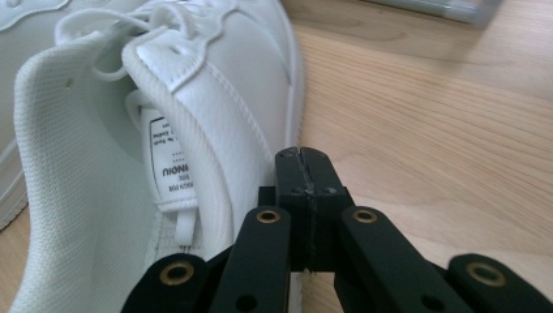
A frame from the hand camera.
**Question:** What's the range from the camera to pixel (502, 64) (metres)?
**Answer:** 0.171 m from the camera.

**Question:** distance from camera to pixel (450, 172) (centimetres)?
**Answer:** Somewhere near 15.1 cm.

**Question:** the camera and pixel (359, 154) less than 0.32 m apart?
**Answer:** yep

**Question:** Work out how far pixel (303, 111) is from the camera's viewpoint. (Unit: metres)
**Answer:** About 0.190 m from the camera.

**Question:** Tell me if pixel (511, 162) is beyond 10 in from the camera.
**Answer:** nope

